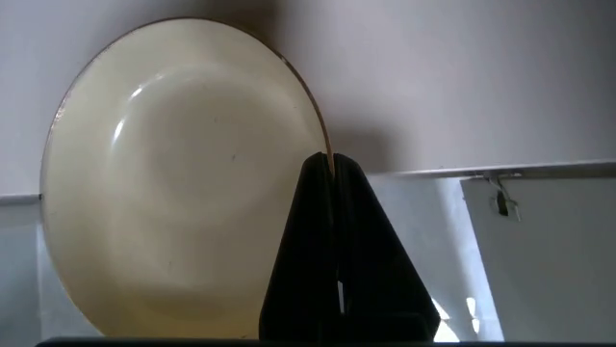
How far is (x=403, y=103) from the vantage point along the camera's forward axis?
0.585ft

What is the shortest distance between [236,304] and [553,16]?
0.221 metres

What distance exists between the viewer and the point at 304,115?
150 mm

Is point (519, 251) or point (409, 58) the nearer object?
point (409, 58)

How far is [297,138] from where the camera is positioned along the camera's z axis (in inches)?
6.12

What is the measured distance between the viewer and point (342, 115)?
0.185 metres

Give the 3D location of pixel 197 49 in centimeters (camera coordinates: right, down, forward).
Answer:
(-5.4, -6.0, 15.3)

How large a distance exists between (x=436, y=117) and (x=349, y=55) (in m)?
0.061

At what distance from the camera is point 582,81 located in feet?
0.521

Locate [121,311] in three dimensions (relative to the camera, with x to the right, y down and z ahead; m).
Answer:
(-0.092, 0.069, 0.154)

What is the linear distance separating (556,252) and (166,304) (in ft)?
1.009

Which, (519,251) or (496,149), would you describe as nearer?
(496,149)

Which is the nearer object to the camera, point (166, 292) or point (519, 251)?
point (166, 292)

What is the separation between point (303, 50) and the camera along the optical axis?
18.9 cm

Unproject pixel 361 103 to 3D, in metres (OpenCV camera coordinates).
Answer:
(0.031, -0.040, 0.183)

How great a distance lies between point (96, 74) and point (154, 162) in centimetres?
5.2

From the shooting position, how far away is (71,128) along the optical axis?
6.39 inches

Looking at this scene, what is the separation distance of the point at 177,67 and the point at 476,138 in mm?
162

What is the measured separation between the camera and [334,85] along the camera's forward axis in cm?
18.6

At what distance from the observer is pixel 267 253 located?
164mm

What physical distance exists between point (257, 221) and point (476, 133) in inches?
4.99
